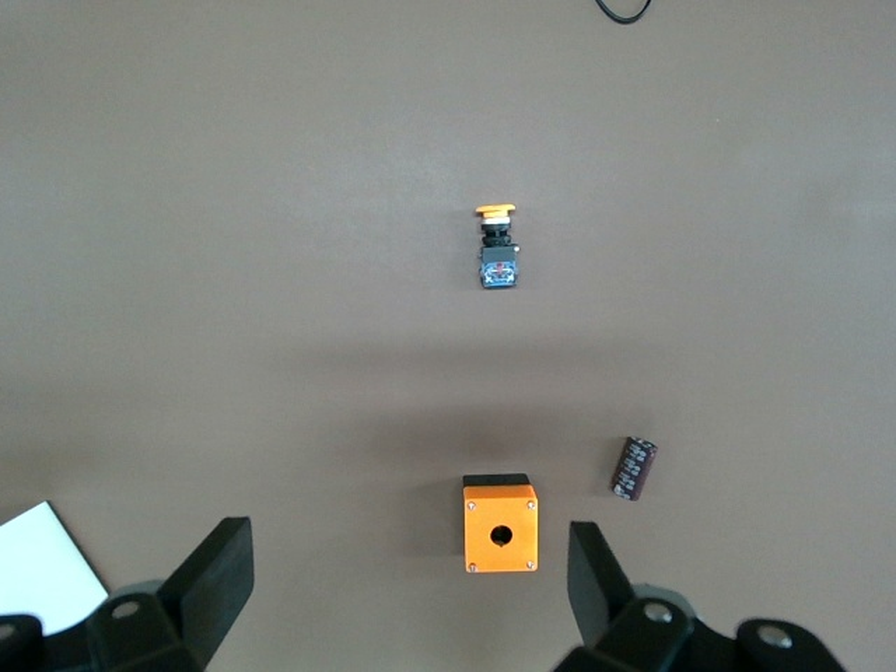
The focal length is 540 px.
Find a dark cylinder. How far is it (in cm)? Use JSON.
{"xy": [633, 466], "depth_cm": 56.6}
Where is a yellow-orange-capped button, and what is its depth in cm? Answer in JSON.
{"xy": [497, 252], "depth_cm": 52.8}
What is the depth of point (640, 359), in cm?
57.5
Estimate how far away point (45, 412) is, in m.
0.574
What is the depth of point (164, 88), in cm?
53.1
